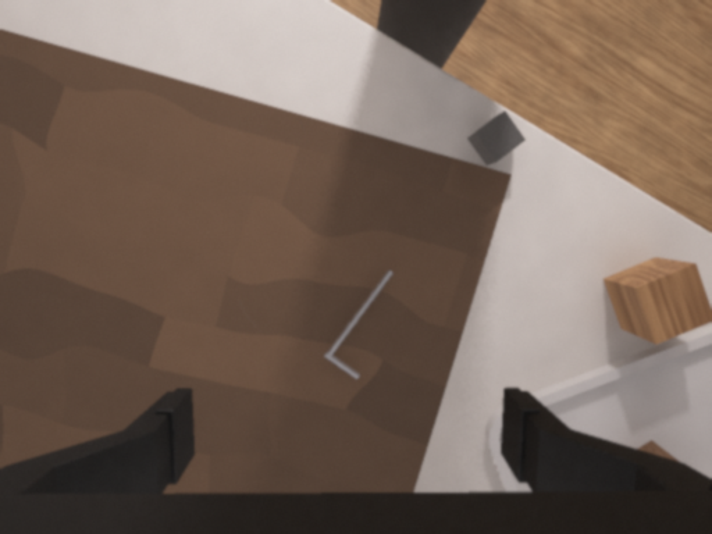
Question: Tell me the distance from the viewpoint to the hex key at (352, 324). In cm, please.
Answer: 34.2cm, roughly.

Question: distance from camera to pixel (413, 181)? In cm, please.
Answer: Depth: 33.5cm.

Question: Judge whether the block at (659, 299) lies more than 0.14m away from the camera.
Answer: yes

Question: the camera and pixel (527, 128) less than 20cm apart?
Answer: no

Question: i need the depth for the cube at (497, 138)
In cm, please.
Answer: Maybe 31.0cm.

